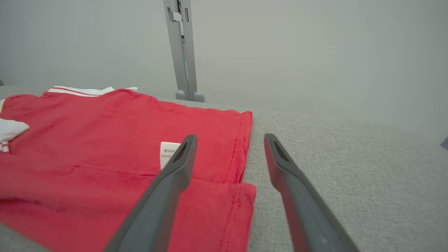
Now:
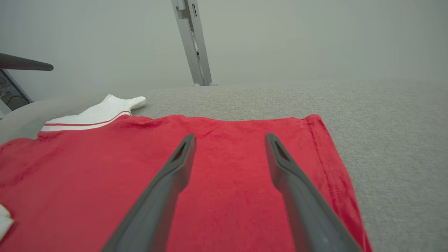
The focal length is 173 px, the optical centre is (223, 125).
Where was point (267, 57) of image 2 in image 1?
[256, 76]
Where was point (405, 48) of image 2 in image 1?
[392, 88]
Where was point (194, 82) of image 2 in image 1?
[178, 88]
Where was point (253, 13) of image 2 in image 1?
[247, 29]
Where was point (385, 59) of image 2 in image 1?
[371, 96]
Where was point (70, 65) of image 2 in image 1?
[46, 50]
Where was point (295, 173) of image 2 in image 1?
on the gripper
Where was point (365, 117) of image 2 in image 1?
[344, 176]
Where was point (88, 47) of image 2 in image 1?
[67, 34]
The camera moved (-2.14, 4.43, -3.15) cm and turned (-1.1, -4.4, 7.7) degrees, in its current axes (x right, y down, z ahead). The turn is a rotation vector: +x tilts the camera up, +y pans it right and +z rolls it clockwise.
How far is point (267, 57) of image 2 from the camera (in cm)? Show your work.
Match in image 1: (256, 76)
Lens distortion: small
With the camera's turn undone = (256, 76) rotated by (1.1, 4.4, -7.7) degrees = (263, 67)
Parallax in y = 67 - 57 = 10 px
Pixels from centre = 67 - 125 = -58 px
Depth = (focal length * move down - pixels from centre * move ahead) / parallax = (173 * 4.43 - (-58) * (-3.15)) / 10 = (766.39 - 182.7) / 10 = 583.69 / 10 = 58.4 cm
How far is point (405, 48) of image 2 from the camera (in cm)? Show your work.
Match in image 1: (392, 88)
Lens distortion: too large to triangulate
Depth: about 50.1 cm
